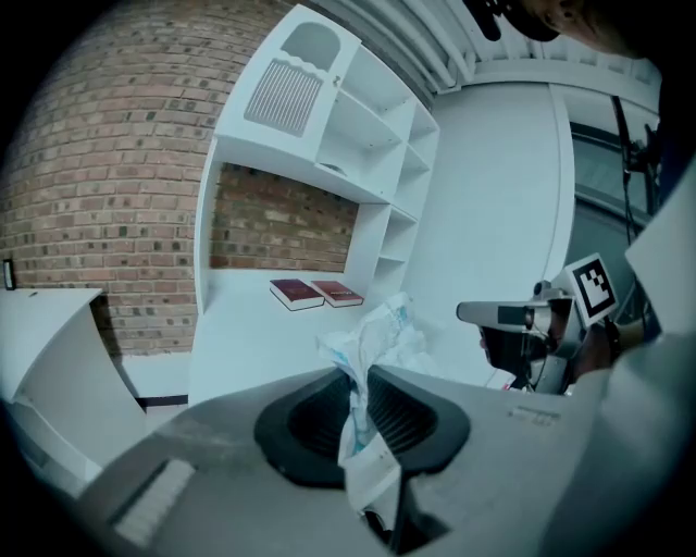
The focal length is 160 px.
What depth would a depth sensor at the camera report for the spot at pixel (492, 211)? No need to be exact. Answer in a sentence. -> The z-distance from the camera to the spot at pixel (492, 211) is 77 centimetres.
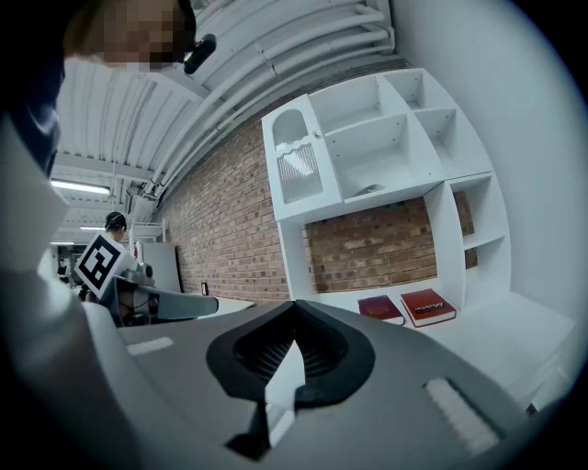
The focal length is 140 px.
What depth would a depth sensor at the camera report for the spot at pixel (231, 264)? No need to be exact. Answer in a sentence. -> The z-distance from the camera to the spot at pixel (231, 264) is 118 centimetres.
